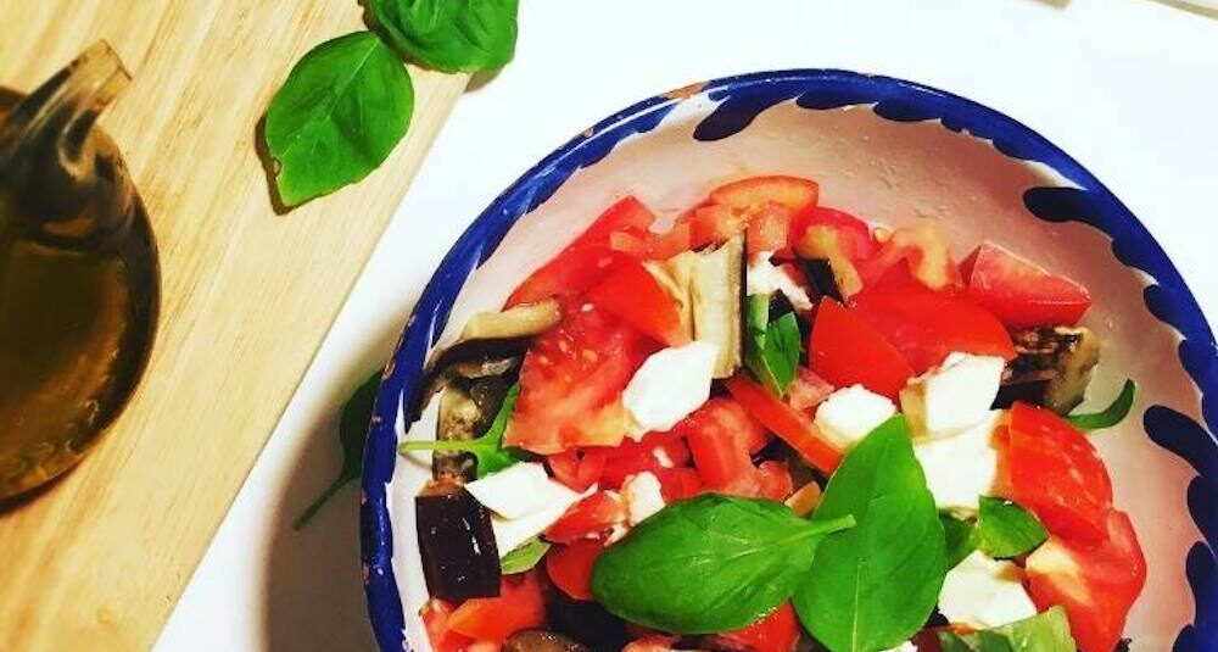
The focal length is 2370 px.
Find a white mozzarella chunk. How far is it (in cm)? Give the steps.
Position in the image: (519, 490)
Endpoints: (467, 490), (577, 494)
Size in pixels = √((577 - 467)² + (494 - 490)²) = 110 px
Real size ≈ 2.6 cm
Depth = focal length × real size / size in pixels = 2370 × 2.6 / 110 = 56.0 cm
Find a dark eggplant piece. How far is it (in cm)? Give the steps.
Position in the image: (456, 542)
Endpoints: (436, 481), (473, 596)
Size in pixels = √((473 - 436)² + (596 - 481)²) = 121 px
Real size ≈ 2.8 cm
Depth = focal length × real size / size in pixels = 2370 × 2.8 / 121 = 54.8 cm
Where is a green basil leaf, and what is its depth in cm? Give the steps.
Position in the image: (709, 564)
Endpoints: (592, 591), (850, 523)
Size in pixels = √((850 - 592)² + (591 - 523)²) = 267 px
Real size ≈ 6.1 cm
Depth = focal length × real size / size in pixels = 2370 × 6.1 / 267 = 54.1 cm
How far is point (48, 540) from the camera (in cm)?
60.2
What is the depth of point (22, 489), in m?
0.59
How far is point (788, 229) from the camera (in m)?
0.59
